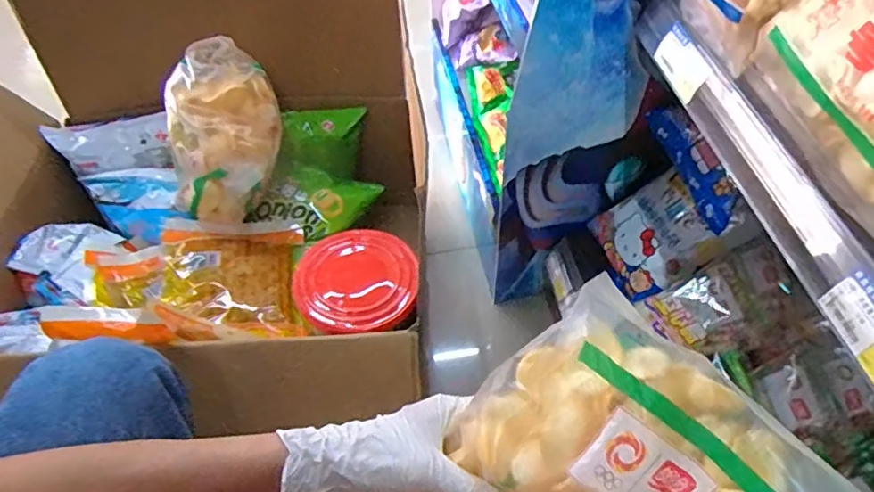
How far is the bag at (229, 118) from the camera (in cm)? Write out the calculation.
Edge pixels: (212, 37), (235, 224)
Real size: about 22.5 cm
Size in pixels = sqrt((235 - 212)^2 + (224 - 37)^2) = 188 px
Focal length: about 590 px
Distance from the camera = focal length * real size / size in pixels = 590 * 22.5 / 188 = 70.6 cm
